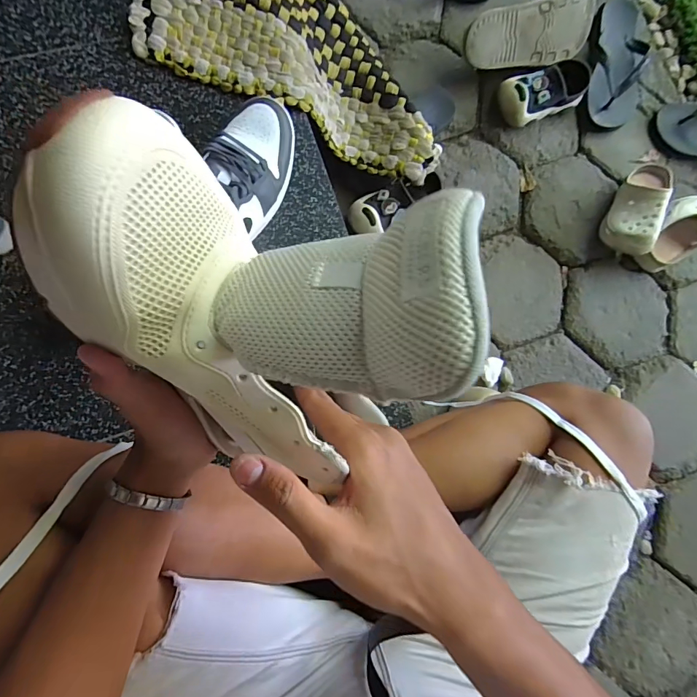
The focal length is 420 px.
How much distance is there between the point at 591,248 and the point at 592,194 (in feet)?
0.334

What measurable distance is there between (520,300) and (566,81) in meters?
0.396

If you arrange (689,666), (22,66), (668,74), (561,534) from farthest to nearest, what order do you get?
(668,74), (689,666), (22,66), (561,534)

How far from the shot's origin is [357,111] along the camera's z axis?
0.676 meters

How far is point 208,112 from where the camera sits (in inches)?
21.09

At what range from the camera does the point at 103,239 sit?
0.461 ft

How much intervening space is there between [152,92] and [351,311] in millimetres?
552

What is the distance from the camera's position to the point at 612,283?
836 millimetres

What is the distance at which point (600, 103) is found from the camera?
84.6 centimetres

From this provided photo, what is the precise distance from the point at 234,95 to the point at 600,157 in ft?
2.343

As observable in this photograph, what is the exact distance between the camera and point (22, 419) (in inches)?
17.51

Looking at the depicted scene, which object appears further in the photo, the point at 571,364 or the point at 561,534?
the point at 571,364

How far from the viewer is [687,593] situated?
794 mm

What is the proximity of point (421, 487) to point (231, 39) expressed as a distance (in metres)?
0.619

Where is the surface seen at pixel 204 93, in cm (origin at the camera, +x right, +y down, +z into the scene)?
(-19.8, -34.6, 53.4)

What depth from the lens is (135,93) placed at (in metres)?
0.517

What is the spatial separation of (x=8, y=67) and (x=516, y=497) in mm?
788

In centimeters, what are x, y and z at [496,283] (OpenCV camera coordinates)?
(25.2, -11.7, 77.5)

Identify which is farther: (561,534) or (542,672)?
(561,534)

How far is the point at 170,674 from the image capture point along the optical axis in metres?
0.309

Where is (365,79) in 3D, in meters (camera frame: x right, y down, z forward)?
(0.022, -0.438, 0.673)

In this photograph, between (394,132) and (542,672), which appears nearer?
(542,672)

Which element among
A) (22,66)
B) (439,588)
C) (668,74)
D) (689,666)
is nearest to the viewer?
(439,588)
